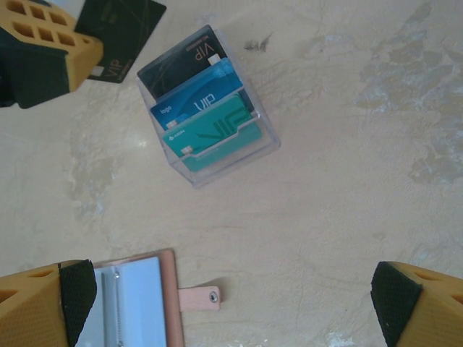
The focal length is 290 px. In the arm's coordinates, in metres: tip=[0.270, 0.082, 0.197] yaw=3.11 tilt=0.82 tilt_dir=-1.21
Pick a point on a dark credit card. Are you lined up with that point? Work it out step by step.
Dark credit card: pixel (123, 23)
Where the gripper would land, going straight down: (310, 260)
Offset right in the image ≈ -0.097 m
Offset up in the image ≈ 0.165 m
Image right, in the arm's axes = (cos(yaw), sin(yaw)) = (cos(3.11), sin(3.11)) = (-1.000, 0.032)
Image up, in the arm's axes = (-sin(yaw), cos(yaw)) = (-0.032, -1.000)
Move = offset right · image right + offset up · image up = -0.097 · (-1.000, 0.032) + 0.165 · (-0.032, -1.000) = (0.092, -0.168) m
Target = tip + move = (0.270, 0.082) + (0.092, -0.168) = (0.362, -0.086) m
Distance to move = √(0.092² + (-0.168)²) = 0.192 m
Lined up (within 0.02 m)? 0.192 ≥ 0.02, so no
